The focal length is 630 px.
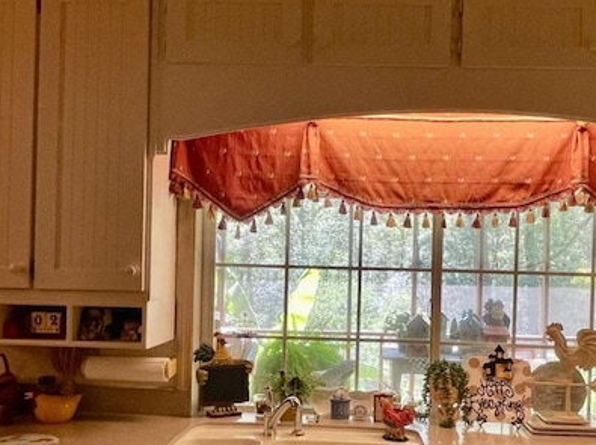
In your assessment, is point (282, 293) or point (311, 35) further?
point (282, 293)

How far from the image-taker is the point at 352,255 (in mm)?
2551

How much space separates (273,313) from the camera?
2.56m

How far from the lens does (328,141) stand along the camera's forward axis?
2423 millimetres

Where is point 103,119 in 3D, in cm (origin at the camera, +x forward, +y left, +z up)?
(211, 62, 33)

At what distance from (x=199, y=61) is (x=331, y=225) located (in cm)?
85

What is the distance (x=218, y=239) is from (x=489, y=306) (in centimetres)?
114

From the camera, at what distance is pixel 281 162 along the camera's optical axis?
95.5 inches

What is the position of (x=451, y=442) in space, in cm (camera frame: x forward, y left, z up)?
(207, -53, -76)

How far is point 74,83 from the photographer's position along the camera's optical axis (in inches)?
83.7

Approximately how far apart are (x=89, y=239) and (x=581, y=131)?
1783mm

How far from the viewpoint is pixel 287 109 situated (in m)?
2.05

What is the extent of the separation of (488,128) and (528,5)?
20.4 inches

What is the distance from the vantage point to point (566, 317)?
242 centimetres

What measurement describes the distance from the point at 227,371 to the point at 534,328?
1.24m

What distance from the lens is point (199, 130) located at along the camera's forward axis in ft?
6.83

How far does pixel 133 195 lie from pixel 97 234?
0.17 metres

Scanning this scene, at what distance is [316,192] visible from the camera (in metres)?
2.41

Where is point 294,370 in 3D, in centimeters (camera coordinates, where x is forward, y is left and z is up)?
(251, 1, -60)

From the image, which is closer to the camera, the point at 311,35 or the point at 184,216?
the point at 311,35

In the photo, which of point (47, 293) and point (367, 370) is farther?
point (367, 370)
